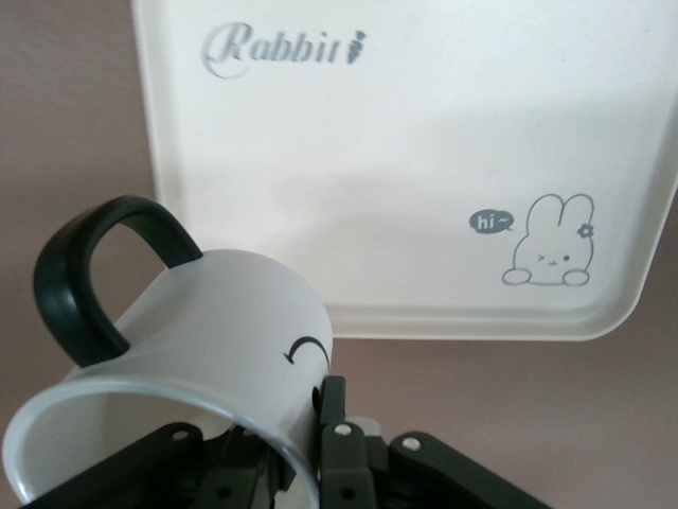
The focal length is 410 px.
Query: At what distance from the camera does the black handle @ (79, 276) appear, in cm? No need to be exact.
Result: Depth: 10 cm.
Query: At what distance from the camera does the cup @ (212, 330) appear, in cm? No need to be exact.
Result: Depth: 12 cm.
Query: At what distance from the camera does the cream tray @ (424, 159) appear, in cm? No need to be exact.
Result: Depth: 24 cm.
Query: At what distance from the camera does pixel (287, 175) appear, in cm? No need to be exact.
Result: Depth: 24 cm.
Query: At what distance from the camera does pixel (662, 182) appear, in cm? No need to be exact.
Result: Depth: 25 cm.
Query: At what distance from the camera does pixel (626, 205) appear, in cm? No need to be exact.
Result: Depth: 25 cm.
